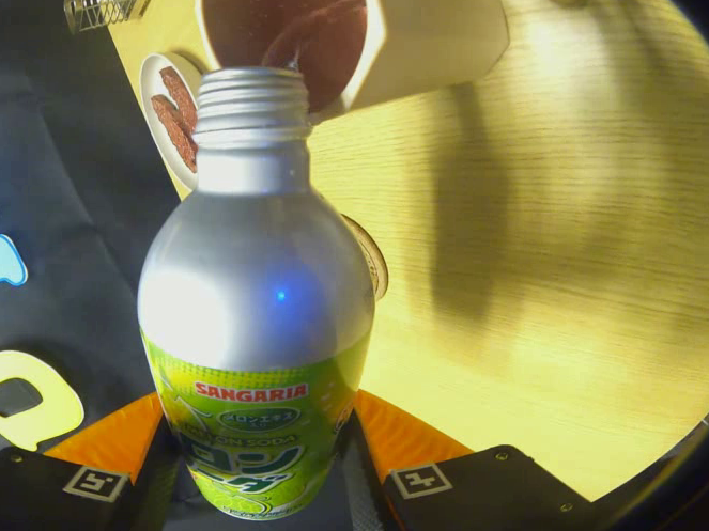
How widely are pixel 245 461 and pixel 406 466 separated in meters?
0.050

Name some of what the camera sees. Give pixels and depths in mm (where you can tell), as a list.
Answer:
- cup [352, 14]
- small white dish [150, 82]: 366 mm
- round coaster [375, 254]
- bottle [256, 302]: 71 mm
- wooden table [582, 260]

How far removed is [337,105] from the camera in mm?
93

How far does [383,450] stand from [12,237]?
0.691 metres

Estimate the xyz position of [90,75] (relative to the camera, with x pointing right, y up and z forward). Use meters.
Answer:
(-0.478, 0.432, 0.434)

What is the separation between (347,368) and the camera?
90mm

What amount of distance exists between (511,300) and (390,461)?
0.168 metres

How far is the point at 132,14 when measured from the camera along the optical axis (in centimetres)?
28.4

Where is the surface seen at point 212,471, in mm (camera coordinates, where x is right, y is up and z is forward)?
(-44, -86, 97)

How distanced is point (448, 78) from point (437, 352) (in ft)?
0.807

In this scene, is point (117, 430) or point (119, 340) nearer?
point (117, 430)

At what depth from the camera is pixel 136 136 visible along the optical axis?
525mm

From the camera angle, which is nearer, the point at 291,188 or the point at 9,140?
the point at 291,188

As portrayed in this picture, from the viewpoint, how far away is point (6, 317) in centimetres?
40.4

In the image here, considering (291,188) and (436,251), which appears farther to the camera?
(436,251)

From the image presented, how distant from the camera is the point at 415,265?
266 millimetres

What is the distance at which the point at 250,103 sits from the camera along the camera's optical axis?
6.8cm

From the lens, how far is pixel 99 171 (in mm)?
493
